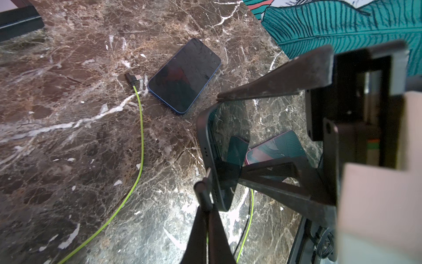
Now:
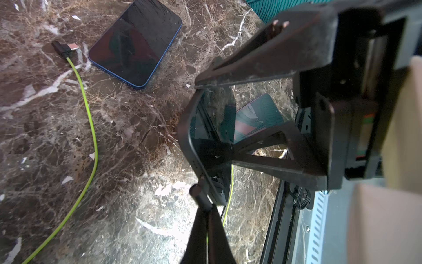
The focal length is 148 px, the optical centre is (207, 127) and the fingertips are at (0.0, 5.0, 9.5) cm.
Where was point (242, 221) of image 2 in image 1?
[257, 256]
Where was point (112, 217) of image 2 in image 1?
[145, 223]
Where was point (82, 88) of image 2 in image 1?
[140, 109]
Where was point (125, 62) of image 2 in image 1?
[172, 91]
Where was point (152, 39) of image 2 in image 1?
[195, 74]
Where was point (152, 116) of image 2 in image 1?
[187, 139]
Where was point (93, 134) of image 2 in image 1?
[142, 147]
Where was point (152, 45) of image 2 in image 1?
[195, 79]
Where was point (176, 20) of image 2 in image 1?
[215, 59]
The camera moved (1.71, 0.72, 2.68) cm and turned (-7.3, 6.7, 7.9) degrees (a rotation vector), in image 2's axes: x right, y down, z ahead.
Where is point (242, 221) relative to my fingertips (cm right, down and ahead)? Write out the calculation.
Match in image 1: (257, 256)
Lens distortion: small
Corrected for the turn = (257, 256) rotated by (7.3, -6.7, -7.9) degrees = (249, 217)
Parallax in x = 249 - 242 = 7 px, too small to triangulate
Depth ≈ 21.6 cm
Right of the camera ≈ 5.1 cm
Down from the camera ≈ 12.8 cm
Offset = (right, down, depth) - fingertips = (5.1, 12.8, 21.6) - (0.0, 5.0, 9.5) = (5.1, 7.8, 12.1) cm
Is that point where the fingertips would close? no
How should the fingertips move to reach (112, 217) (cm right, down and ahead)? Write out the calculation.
Match in image 1: (145, 223)
Lens distortion: small
Corrected for the turn = (145, 223) rotated by (7.3, -6.7, -7.9) degrees = (142, 210)
Parallax in x = 142 - 112 = 30 px
Pixels from centre = 142 - 207 = -65 px
Depth = (focal length · move right - pixels from centre · move ahead) / parallax = (148 · 1.71 - (-65) · 2.68) / 30 = (253.08 - (-174.2)) / 30 = 427.28 / 30 = 14.2 cm
Right of the camera ≈ -9.1 cm
Down from the camera ≈ 8.1 cm
Offset = (right, down, depth) - fingertips = (-9.1, 8.1, 14.2) - (0.0, 5.0, 9.5) = (-9.1, 3.1, 4.7) cm
Is that point where the fingertips would close? no
